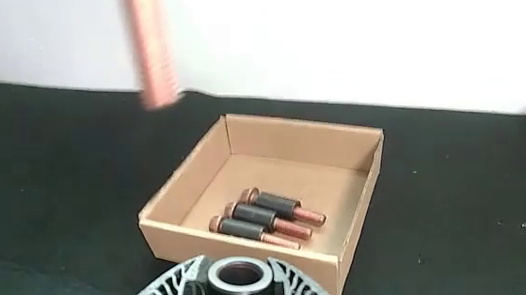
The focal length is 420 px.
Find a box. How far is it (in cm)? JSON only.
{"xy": [325, 165], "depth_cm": 40.2}
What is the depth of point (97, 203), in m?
0.408
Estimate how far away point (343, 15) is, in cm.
42.7
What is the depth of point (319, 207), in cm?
36.5
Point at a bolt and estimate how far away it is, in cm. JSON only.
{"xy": [287, 208], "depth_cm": 34.6}
